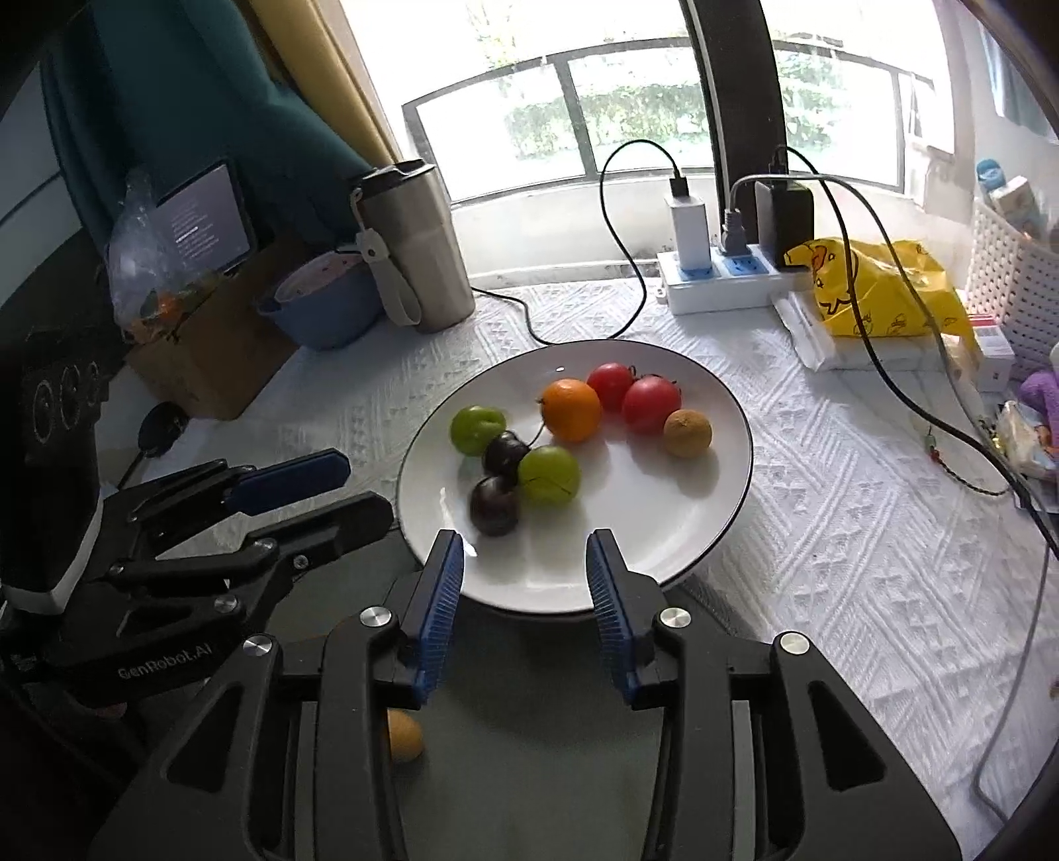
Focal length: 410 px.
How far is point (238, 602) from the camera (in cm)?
8.0
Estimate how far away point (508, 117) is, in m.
1.406
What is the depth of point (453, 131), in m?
1.503
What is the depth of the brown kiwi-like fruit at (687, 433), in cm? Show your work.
Real size: about 2.4 cm
Edges: (685, 458), (690, 409)
Apparent size = sqrt((690 - 685)^2 + (458 - 409)^2) = 49 px
Distance = focal length * real size / apparent size = 410 * 2.4 / 49 = 20.1 cm
